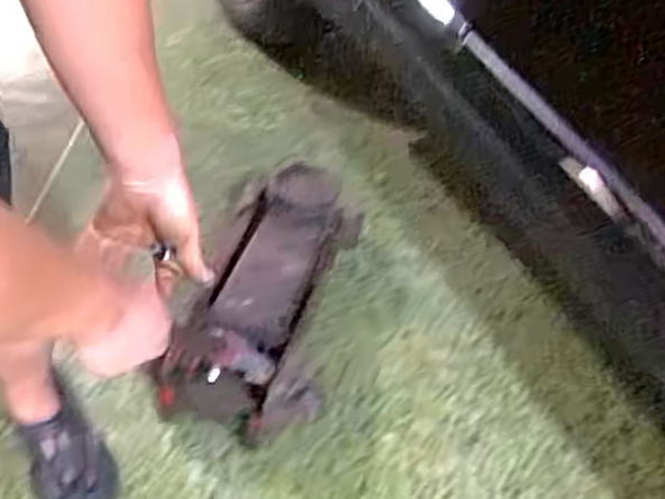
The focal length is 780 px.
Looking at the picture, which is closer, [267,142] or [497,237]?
[497,237]

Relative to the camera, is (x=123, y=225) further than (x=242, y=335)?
No

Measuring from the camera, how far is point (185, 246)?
70.5 centimetres

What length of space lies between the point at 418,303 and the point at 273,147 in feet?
1.882

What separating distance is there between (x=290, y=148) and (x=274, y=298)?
22.83 inches

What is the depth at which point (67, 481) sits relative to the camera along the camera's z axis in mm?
1113

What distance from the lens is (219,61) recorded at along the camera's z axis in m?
1.889

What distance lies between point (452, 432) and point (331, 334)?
0.265 meters

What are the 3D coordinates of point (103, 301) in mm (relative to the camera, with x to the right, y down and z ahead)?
(-168, 39, 566)

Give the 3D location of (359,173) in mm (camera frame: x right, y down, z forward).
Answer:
(57, -160, 1645)

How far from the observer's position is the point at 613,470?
118.0cm

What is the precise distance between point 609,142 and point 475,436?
498 millimetres

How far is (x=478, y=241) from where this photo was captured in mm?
1485

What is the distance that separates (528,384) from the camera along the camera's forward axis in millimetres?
1280

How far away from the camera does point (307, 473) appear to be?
1.175 m

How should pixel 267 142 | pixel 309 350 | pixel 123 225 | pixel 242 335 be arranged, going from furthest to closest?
1. pixel 267 142
2. pixel 309 350
3. pixel 242 335
4. pixel 123 225

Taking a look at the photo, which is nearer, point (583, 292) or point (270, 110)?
point (583, 292)

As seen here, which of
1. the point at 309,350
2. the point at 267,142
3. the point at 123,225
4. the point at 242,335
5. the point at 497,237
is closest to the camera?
the point at 123,225

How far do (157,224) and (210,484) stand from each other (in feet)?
1.875

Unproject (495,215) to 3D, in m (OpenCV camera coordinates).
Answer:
(0.308, -0.065, 1.495)

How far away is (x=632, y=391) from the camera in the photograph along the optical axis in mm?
1238

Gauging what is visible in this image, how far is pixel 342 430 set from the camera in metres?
1.234

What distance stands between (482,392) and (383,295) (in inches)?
9.82
